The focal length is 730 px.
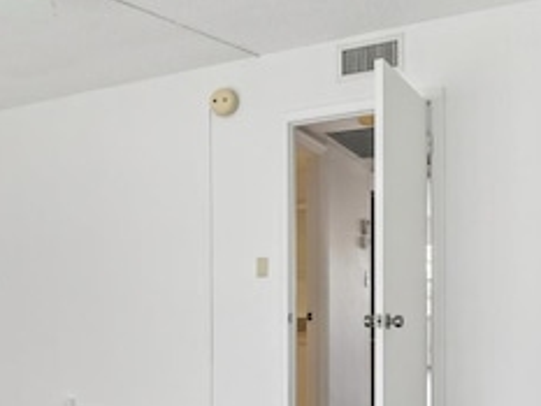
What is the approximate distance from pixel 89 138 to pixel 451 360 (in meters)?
2.82

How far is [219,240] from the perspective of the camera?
460cm

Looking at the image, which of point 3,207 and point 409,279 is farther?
point 3,207

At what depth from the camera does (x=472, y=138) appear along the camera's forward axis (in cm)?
408

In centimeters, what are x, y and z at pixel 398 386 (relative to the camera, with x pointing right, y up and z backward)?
(58, -86, -344)

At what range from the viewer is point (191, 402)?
14.9 feet

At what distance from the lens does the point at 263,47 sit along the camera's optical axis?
4.50m

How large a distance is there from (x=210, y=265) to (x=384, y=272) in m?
1.52

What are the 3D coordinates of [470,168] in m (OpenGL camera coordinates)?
(1.00, 0.15, -4.06)

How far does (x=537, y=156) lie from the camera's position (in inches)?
155

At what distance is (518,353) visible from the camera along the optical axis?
12.6 feet

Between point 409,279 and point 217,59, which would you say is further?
point 217,59

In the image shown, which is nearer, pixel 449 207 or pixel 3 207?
pixel 449 207

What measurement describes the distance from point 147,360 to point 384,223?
6.85ft

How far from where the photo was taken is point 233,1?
3792 millimetres

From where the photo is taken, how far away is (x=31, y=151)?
17.4ft

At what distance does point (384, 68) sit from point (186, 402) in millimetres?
2381

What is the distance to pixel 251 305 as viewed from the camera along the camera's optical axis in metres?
4.45

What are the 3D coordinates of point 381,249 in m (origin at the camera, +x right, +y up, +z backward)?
(0.48, -0.22, -3.38)

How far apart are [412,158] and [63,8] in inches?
74.5

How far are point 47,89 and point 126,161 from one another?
771mm
